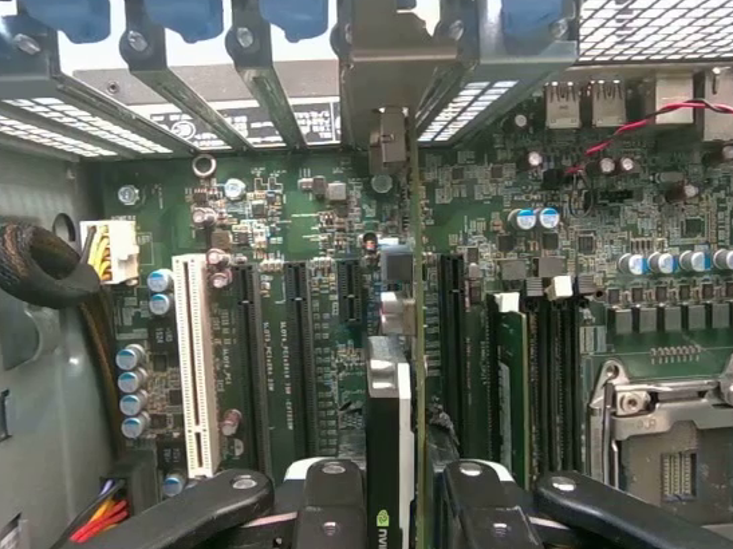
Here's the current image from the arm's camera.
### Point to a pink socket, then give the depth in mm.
pink socket not found

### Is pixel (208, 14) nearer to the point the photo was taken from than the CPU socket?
yes

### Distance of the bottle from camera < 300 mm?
not in view

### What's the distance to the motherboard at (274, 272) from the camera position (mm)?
213 mm

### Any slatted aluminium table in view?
no

